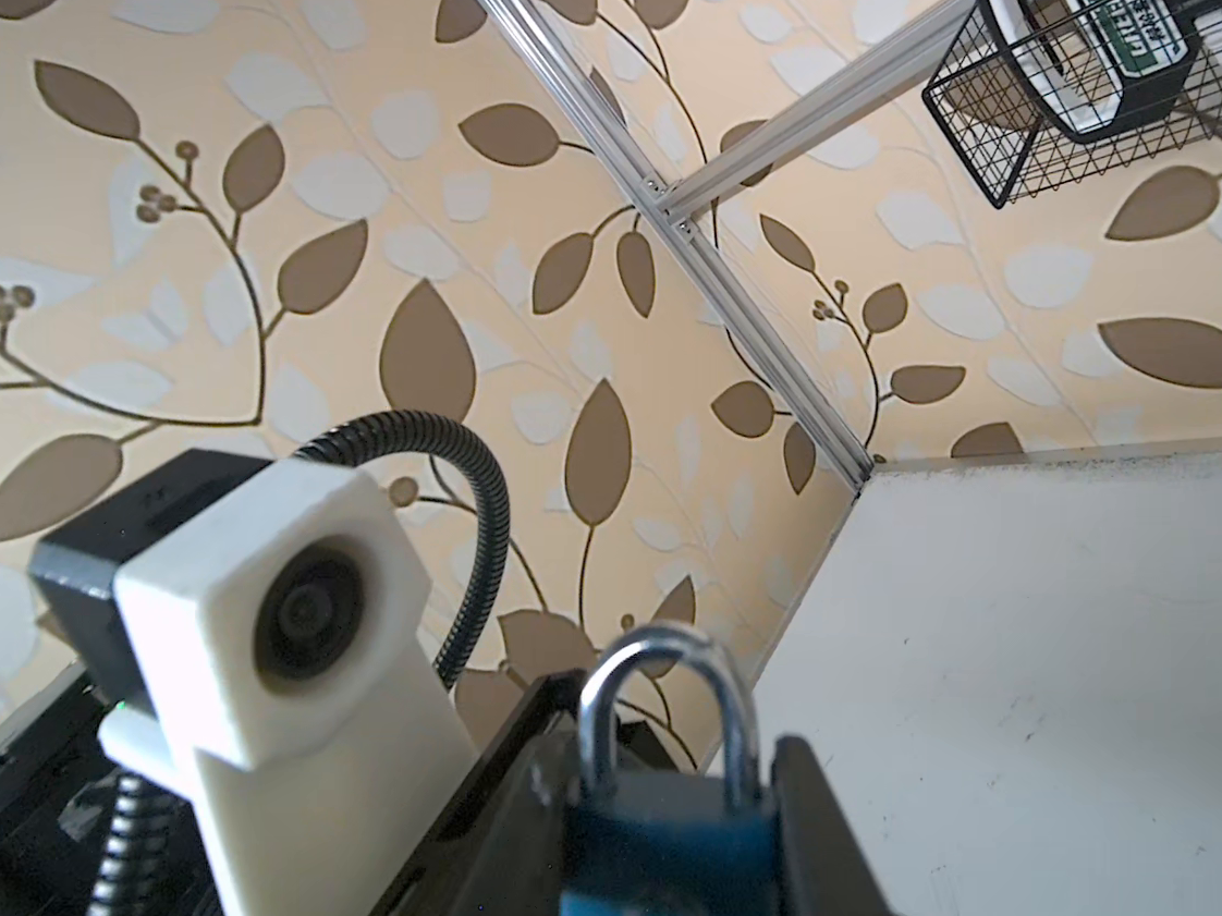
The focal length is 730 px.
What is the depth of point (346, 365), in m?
0.704
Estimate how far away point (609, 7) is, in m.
0.776
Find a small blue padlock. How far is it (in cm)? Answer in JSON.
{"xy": [673, 840], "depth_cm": 7.5}
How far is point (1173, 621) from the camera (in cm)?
54.6
